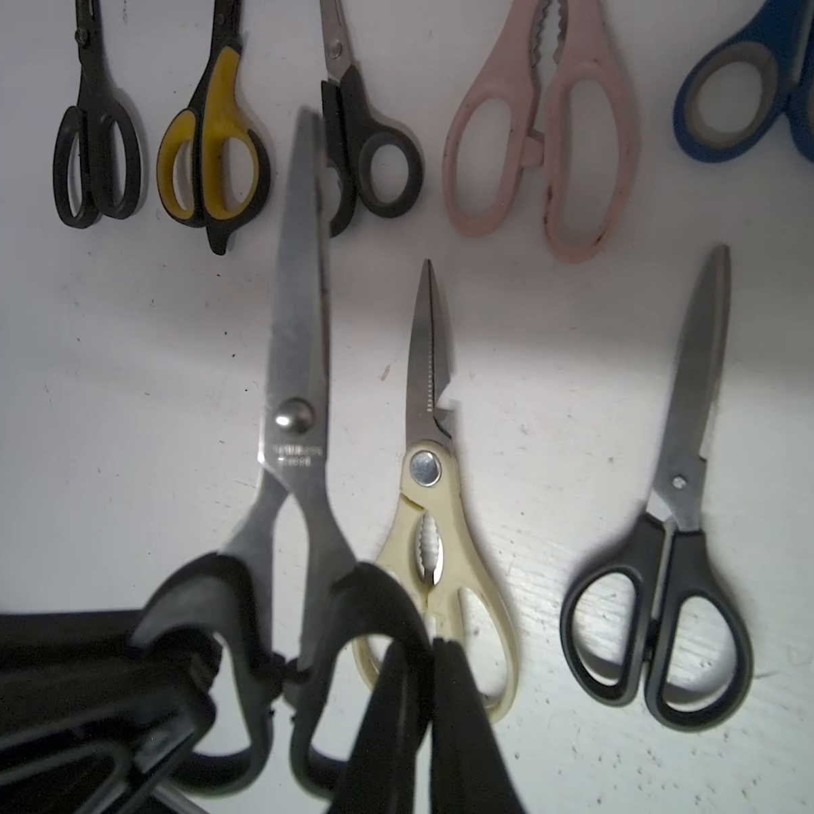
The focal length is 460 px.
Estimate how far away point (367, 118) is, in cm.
20.4
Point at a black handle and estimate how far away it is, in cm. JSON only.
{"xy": [636, 561], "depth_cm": 17.9}
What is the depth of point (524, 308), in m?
0.193
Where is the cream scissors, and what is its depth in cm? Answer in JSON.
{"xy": [428, 479], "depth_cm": 21.1}
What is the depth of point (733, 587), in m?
0.173
